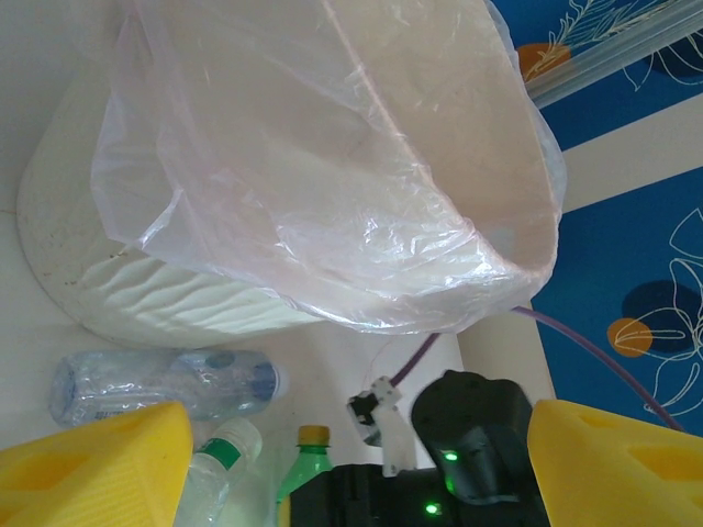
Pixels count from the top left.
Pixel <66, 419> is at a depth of 26.7 centimetres.
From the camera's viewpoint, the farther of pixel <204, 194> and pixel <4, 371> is pixel <4, 371>.
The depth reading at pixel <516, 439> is 23.6 centimetres.
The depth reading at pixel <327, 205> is 14.5 centimetres.
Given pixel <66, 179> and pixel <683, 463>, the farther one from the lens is pixel <66, 179>.
